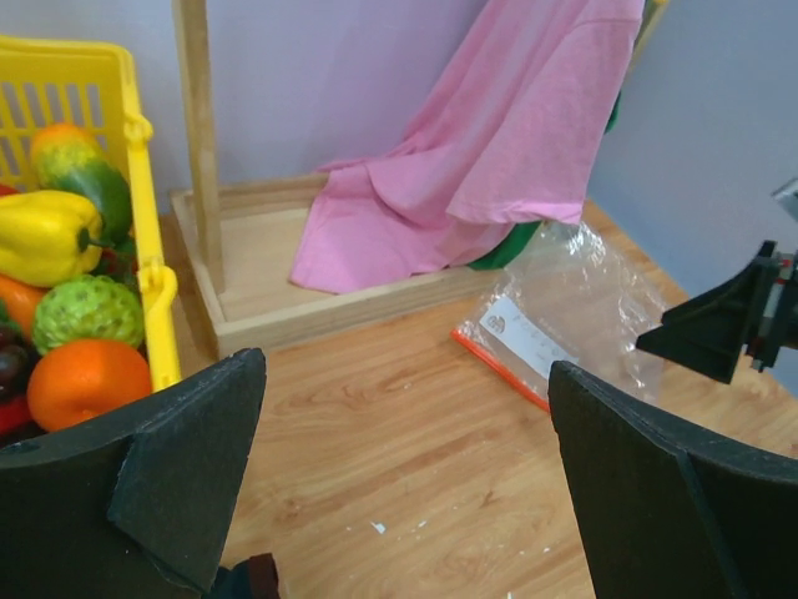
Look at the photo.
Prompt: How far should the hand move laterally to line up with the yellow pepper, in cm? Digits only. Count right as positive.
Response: -27.2

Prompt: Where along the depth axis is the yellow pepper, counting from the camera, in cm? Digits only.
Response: 36.4

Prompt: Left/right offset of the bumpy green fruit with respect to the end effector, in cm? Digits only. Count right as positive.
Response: -23.9

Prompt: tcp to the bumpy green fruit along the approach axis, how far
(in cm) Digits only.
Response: 14.3

